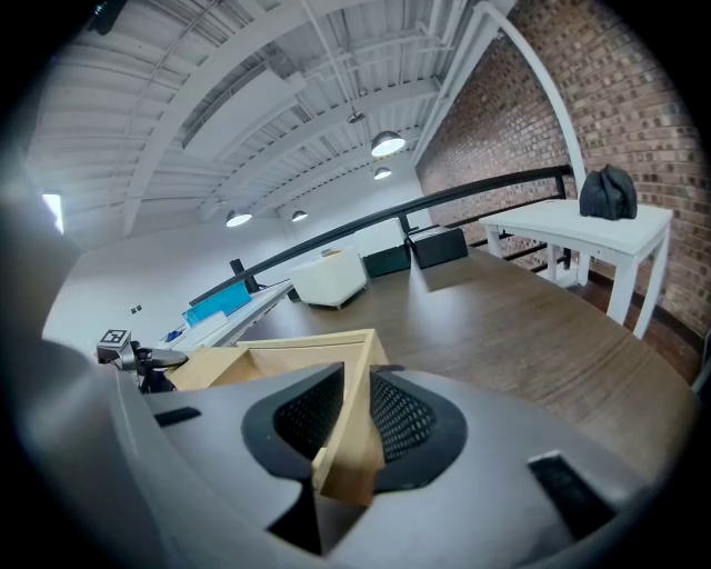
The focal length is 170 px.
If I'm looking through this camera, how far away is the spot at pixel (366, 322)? 32.3 centimeters
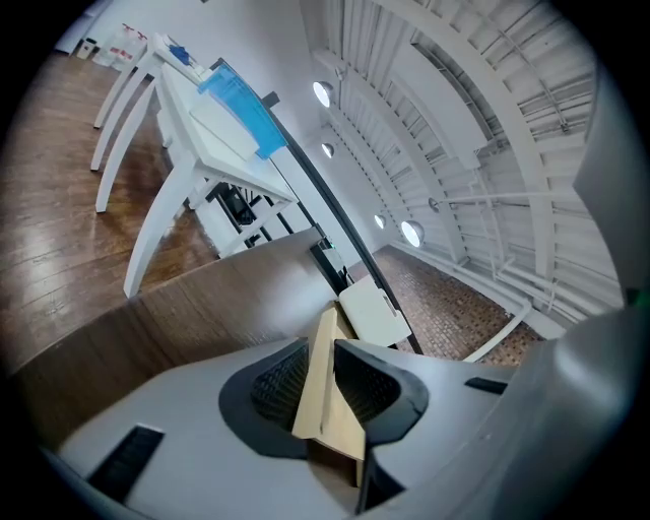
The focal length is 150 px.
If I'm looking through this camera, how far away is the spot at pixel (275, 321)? 19.3 centimeters
